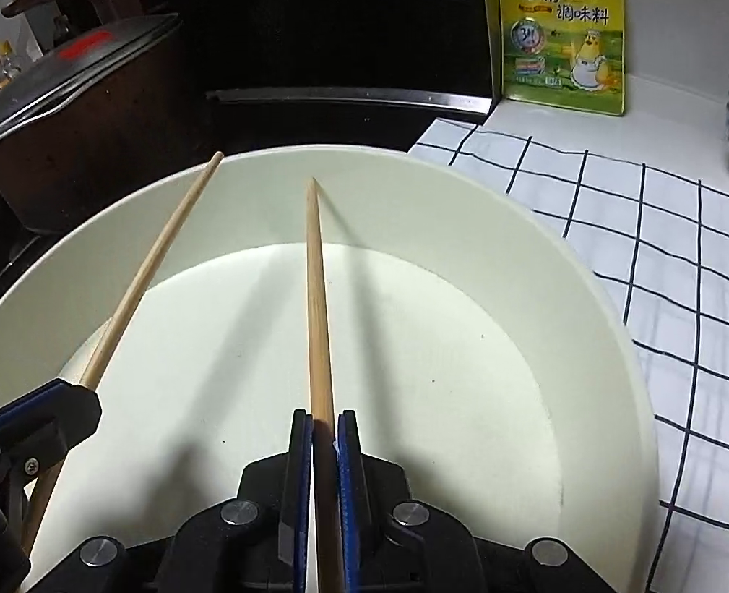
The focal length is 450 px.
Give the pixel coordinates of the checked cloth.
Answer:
(715, 279)

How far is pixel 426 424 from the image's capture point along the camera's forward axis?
0.542ft

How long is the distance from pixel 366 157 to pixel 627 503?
0.566 feet

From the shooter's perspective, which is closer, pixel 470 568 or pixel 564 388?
pixel 470 568

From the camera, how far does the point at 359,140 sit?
15.17 inches

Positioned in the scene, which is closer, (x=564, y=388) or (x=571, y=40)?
(x=564, y=388)

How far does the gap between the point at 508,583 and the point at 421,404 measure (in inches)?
4.23

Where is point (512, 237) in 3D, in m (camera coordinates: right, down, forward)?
(0.057, -0.023, 0.162)

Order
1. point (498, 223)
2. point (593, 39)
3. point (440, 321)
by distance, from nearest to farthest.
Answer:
point (498, 223)
point (440, 321)
point (593, 39)

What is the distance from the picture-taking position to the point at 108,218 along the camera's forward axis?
21.3cm

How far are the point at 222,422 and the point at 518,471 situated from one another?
0.12m

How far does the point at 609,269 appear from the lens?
232mm

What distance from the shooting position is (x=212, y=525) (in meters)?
0.07

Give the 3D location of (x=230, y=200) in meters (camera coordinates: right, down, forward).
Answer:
(-0.072, -0.053, 0.230)

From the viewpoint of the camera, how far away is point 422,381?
0.583 ft

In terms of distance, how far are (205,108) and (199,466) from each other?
25.7cm

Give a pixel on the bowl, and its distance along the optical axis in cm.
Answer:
[600,338], 12.0 cm

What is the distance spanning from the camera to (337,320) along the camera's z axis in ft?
0.68

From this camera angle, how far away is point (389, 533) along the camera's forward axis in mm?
74
